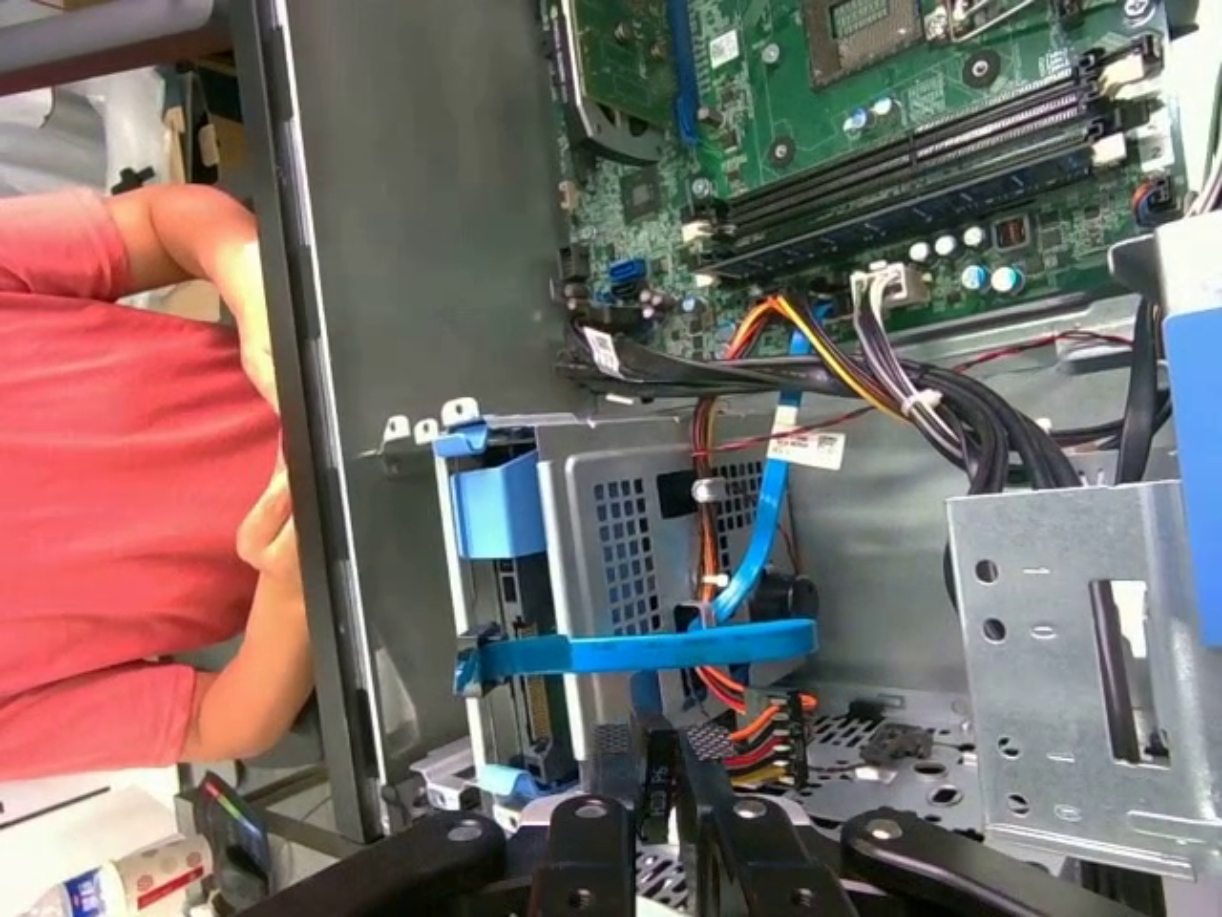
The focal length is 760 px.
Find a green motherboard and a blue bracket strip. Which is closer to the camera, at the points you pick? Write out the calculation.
Green motherboard: pixel (791, 180), depth ~ 29.5 cm
Blue bracket strip: pixel (493, 660), depth ~ 16.6 cm
Depths: 16.6 < 29.5
Closer: blue bracket strip
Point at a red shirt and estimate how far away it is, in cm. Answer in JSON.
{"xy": [138, 434], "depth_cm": 67.8}
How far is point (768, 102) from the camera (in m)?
0.304
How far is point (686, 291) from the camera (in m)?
0.338
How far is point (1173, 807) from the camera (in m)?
0.114
